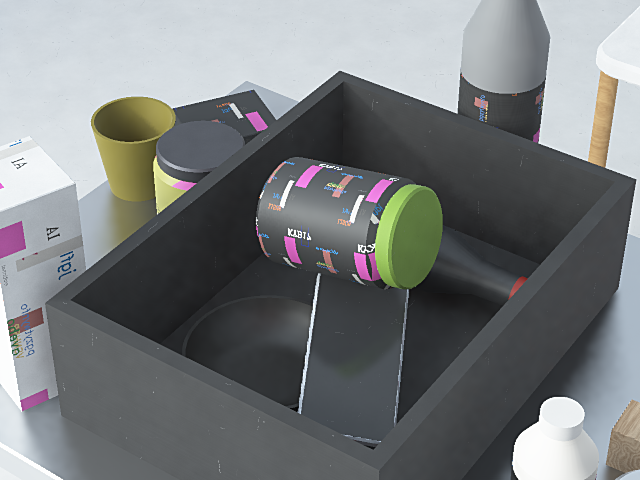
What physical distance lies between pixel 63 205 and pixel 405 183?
0.266 meters

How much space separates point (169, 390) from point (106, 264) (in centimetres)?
12.9

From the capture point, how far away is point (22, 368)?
1194 mm

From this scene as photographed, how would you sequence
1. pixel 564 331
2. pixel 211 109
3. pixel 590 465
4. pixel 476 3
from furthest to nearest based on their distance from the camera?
pixel 476 3
pixel 211 109
pixel 564 331
pixel 590 465

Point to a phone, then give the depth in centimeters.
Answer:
[354,358], 120.2 centimeters

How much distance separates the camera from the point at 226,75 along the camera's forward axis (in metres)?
2.999

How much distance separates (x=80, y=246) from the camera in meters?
1.162

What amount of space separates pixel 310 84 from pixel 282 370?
1775mm

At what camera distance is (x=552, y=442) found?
103.5cm

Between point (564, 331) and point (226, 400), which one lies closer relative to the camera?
point (226, 400)

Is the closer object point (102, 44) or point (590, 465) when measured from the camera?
point (590, 465)

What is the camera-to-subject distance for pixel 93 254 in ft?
4.519

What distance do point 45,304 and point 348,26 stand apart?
208.4cm

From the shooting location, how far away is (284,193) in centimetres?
120.4

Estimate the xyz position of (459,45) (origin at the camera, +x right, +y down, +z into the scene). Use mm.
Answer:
(286, -398, 3091)

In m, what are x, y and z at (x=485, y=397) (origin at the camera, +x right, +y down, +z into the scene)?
(0.125, 0.119, 1.141)

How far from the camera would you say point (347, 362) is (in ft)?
3.932

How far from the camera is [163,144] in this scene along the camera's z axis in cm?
134.6
